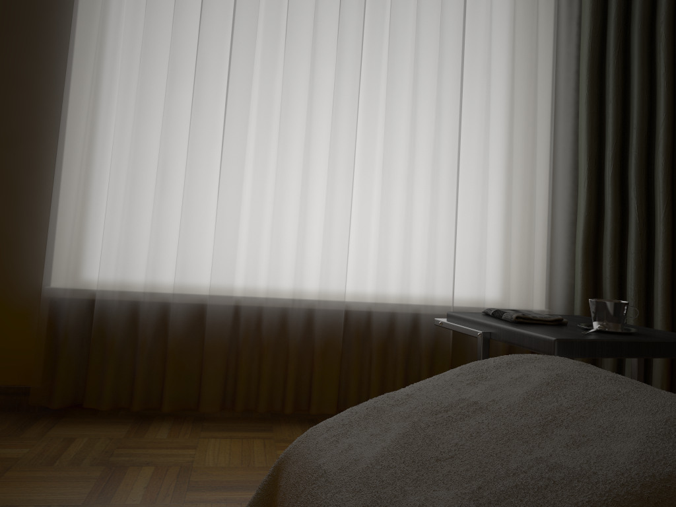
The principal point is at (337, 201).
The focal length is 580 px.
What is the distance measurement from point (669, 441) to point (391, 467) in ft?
1.11

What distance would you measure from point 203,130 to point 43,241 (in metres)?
0.76

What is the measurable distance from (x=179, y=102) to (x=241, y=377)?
1.12 m

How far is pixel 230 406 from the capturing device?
2.30 metres

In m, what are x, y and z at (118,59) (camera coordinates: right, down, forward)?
(-0.88, -0.56, 2.33)

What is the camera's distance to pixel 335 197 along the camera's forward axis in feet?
7.81

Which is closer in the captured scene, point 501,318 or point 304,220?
point 501,318

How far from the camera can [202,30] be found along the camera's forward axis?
2.34 meters

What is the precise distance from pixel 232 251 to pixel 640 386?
165cm

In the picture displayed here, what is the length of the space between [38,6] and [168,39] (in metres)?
0.54

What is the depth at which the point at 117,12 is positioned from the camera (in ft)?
7.61

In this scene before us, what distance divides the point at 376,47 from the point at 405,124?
35 centimetres

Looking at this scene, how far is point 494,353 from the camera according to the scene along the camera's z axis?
247cm

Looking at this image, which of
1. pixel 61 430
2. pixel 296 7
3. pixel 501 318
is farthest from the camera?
pixel 296 7

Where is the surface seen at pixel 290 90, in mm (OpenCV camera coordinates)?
(-197, -455, 2394)

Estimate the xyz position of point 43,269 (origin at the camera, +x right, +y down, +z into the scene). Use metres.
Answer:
(-1.11, 0.26, 2.21)

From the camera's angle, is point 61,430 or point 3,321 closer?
point 61,430

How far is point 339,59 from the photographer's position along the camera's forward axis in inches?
95.3

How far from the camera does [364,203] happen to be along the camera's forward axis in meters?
2.42

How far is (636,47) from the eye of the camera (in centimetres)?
238

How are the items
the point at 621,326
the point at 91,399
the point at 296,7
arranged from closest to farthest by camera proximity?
1. the point at 621,326
2. the point at 91,399
3. the point at 296,7

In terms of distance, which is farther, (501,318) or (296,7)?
(296,7)

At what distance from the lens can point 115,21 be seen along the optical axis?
2.31 m
